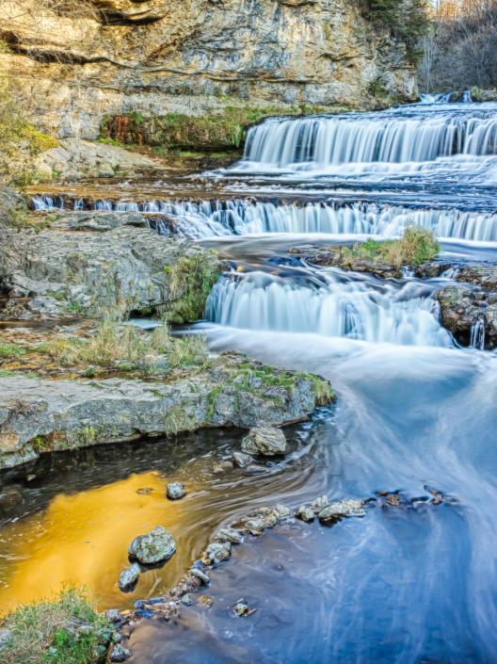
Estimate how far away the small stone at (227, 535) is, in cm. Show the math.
Edge pixels: (214, 532), (243, 539)
True size ≈ 20.5 cm
Size in the image = √((243 - 214)² + (539 - 532)²) = 30 px
Focal length ≈ 580 px
Depth = focal length · true size / size in the image = 580 · 20.5 / 30 = 396.3 cm
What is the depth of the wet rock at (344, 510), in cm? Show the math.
Edge pixels: (317, 516), (364, 504)
True size ≈ 37.2 cm
Size in the image = √((364 - 317)² + (516 - 504)²) = 49 px
Depth = focal length · true size / size in the image = 580 · 37.2 / 49 = 440.3 cm
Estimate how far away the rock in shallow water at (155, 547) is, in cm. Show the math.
Edge pixels: (128, 559), (174, 539)
True size ≈ 32.2 cm
Size in the image = √((174 - 128)² + (559 - 539)²) = 50 px
Depth = focal length · true size / size in the image = 580 · 32.2 / 50 = 373.5 cm
